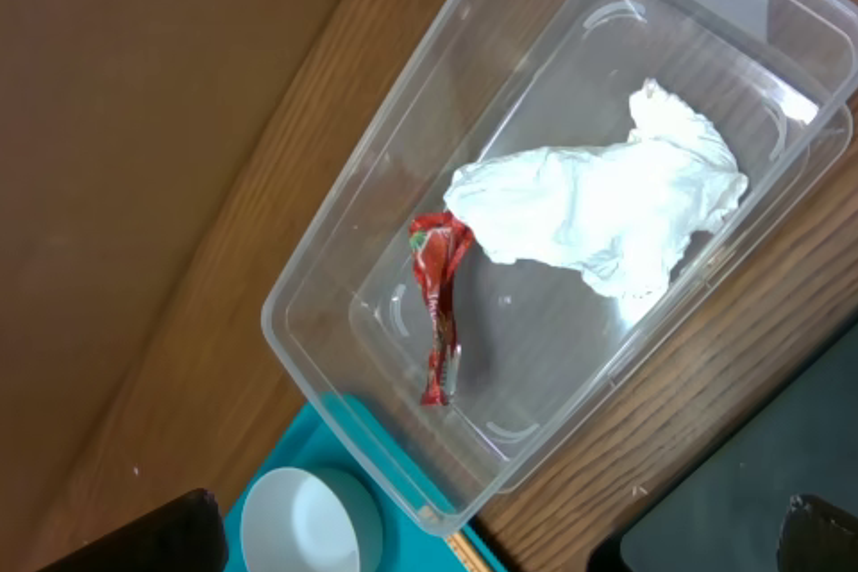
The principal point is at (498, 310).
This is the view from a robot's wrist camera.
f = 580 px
Input: Using camera axes x right, y down, z forward, what displacement in cm would take the gripper's fingertips to the white tissue?
Output: 5.6, -9.2, 24.2
Input: What is the vector from the point where the gripper's fingertips close together to the red wrapper? Camera axes: x right, y down, z forward. Unit: cm.
Output: -4.1, -8.8, 30.3
